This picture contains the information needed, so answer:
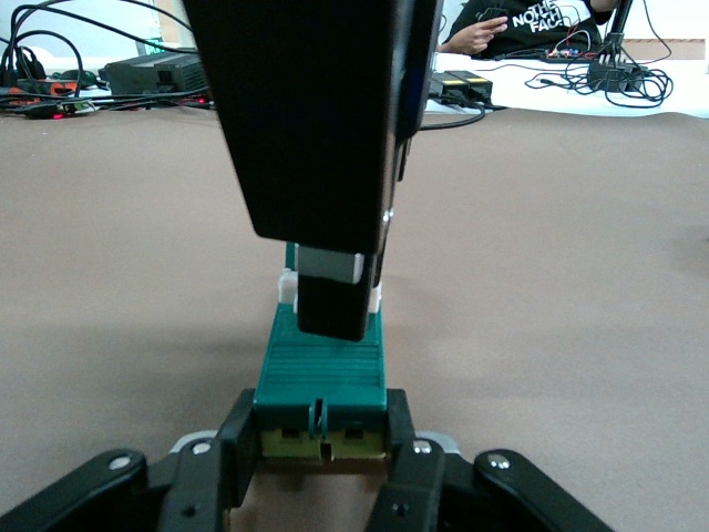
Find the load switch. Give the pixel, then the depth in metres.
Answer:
(326, 371), 0.146 metres

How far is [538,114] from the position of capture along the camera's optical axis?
575 millimetres

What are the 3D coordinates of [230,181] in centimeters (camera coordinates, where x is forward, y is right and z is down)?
(37.6, -11.1, -7.9)

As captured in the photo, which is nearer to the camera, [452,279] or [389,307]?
[389,307]

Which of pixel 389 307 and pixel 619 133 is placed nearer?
pixel 389 307

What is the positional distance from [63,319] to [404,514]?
0.209 m

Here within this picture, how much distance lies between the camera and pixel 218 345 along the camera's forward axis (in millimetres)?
202

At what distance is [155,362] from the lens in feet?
0.629

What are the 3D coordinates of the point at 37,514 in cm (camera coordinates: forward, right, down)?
(8.9, -6.7, 5.1)

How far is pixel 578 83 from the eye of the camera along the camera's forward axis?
79.3 centimetres

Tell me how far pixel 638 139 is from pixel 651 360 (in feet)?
1.303

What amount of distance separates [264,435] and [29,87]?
76.3cm

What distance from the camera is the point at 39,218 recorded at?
1.034ft

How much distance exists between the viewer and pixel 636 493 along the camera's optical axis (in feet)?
0.460

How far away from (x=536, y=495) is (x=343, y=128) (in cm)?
9.0

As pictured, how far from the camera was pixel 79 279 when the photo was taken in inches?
9.73

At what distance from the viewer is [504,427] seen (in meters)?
0.162

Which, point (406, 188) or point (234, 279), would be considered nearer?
point (234, 279)
